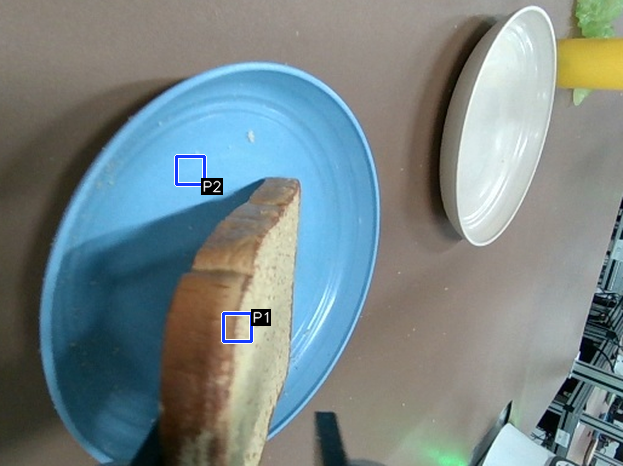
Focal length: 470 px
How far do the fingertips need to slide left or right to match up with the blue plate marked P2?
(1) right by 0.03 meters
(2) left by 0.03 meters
(2)
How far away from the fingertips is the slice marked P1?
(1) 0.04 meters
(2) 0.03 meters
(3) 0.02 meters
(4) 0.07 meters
(4)
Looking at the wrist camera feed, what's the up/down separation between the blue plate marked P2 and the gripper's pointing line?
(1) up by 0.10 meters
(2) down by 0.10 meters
(1)
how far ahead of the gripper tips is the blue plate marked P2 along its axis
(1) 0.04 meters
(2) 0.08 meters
(1)
